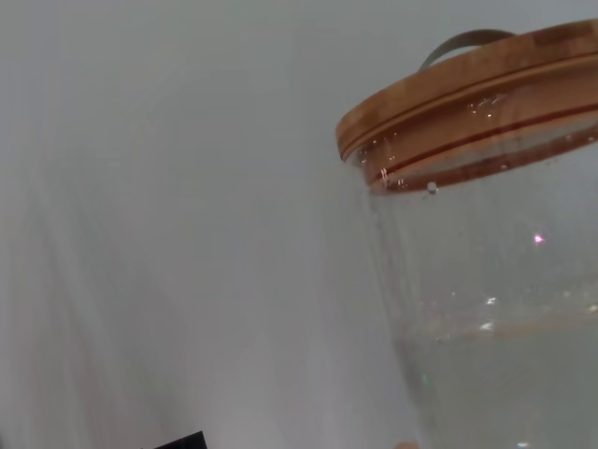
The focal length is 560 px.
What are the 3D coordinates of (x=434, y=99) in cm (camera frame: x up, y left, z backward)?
(4.8, -4.9, -21.6)

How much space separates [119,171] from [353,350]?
210 millimetres

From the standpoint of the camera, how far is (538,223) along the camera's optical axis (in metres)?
0.250

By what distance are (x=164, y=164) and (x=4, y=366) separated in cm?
21.8

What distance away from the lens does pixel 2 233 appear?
457 mm

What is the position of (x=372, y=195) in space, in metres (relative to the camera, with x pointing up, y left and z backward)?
(0.014, -0.032, -0.271)

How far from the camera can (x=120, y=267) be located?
40.6 centimetres

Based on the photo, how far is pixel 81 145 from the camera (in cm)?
42.2

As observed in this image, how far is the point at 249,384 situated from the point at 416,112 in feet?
0.723

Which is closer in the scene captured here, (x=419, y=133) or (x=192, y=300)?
(x=419, y=133)

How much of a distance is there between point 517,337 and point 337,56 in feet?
0.624

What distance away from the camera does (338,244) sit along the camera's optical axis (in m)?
0.341

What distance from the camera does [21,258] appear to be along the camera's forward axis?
17.59 inches

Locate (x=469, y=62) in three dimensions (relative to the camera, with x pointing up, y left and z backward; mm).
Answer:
(60, -60, -208)

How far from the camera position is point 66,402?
42.5 cm

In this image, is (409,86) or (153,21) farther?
(153,21)

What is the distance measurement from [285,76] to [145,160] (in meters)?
0.119

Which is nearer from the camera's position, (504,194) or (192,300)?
(504,194)

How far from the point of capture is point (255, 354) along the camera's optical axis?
364mm

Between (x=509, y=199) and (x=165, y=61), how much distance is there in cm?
25.7

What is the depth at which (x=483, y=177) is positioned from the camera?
24.1 centimetres
